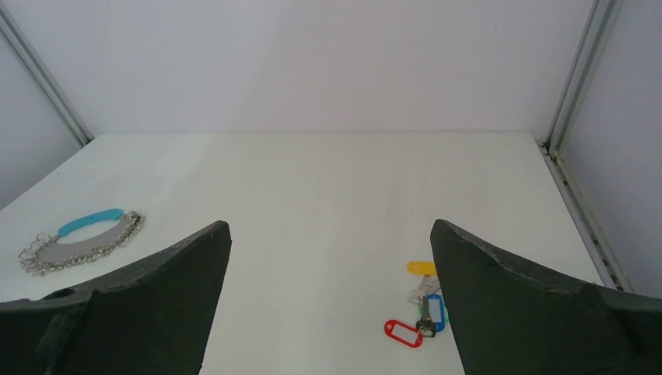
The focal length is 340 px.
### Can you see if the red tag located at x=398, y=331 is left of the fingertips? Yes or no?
no

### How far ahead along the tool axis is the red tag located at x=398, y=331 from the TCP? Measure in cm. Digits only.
4

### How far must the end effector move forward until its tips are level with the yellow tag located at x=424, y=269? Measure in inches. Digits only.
5

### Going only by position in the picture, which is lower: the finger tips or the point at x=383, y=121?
the finger tips

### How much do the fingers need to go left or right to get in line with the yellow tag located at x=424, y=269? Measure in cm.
13 right

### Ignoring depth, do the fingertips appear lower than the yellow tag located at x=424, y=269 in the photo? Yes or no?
no

